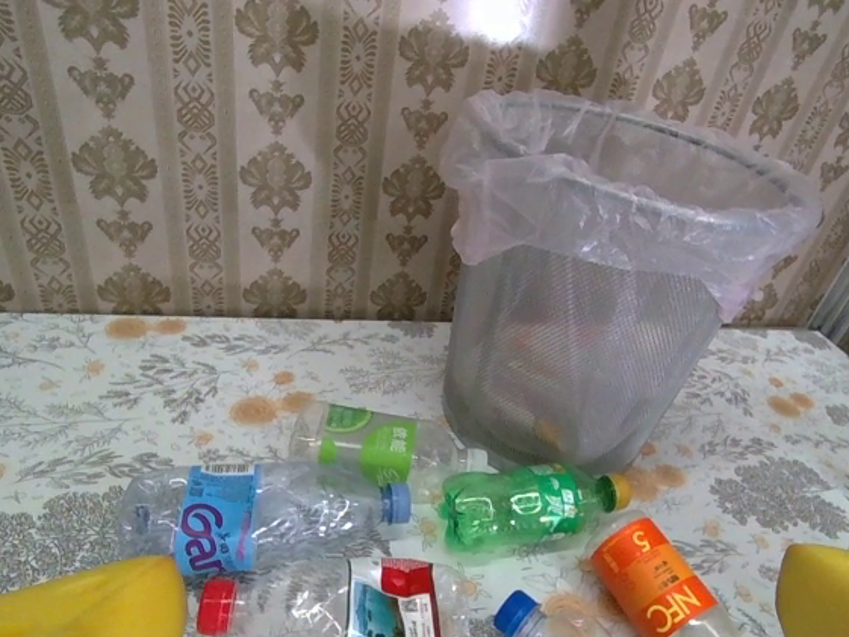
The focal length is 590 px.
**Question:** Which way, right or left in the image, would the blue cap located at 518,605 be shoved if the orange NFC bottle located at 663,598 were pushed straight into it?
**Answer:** left

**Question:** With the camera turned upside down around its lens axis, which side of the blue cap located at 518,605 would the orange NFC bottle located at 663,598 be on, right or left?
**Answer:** left

